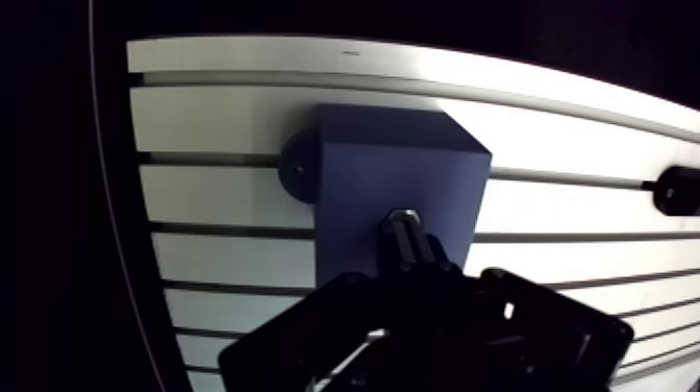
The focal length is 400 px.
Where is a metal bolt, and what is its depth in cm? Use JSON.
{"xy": [403, 228], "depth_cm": 16.7}
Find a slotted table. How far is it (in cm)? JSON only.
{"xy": [229, 114], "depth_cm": 22.2}
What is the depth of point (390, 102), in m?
0.224
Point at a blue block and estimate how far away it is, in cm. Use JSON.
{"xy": [396, 172], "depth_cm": 16.7}
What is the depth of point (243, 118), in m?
0.224
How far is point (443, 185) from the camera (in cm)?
17.2
